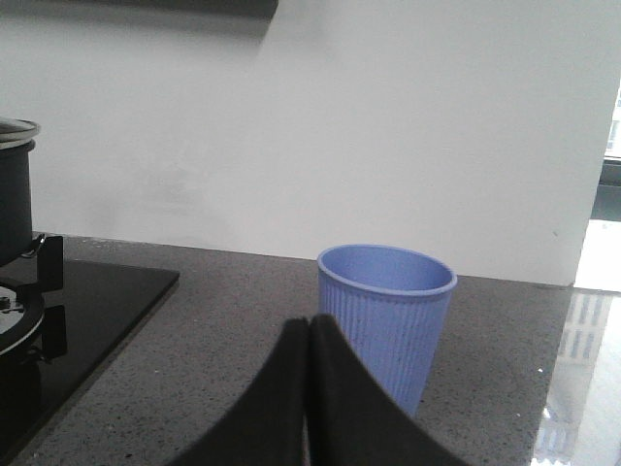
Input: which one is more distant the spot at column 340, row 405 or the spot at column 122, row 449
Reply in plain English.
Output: The spot at column 122, row 449 lies farther out.
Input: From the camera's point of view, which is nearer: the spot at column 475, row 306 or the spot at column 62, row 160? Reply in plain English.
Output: The spot at column 475, row 306 is closer to the camera.
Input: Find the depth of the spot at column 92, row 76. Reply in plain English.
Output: 56.2 centimeters or so.
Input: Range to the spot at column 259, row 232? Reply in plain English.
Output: Roughly 60.6 centimeters.
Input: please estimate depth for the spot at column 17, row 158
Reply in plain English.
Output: That's 33.7 centimeters.
